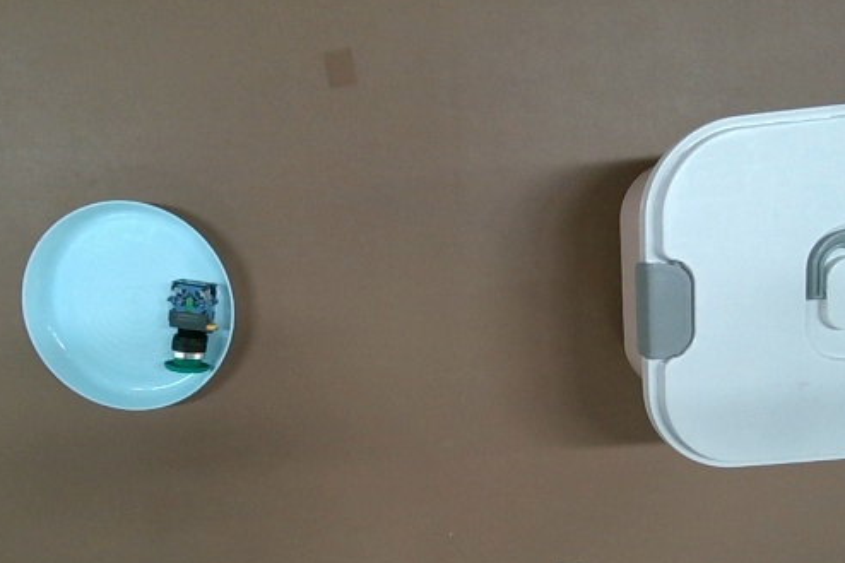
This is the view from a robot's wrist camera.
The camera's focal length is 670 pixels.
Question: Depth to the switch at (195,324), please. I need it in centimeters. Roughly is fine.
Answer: I'd estimate 56 centimeters.

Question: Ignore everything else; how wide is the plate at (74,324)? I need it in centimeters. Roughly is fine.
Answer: 19 centimeters

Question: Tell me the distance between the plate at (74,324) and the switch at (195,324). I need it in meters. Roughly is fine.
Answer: Approximately 0.12 meters.

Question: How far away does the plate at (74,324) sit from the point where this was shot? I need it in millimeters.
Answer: Roughly 592 millimeters.

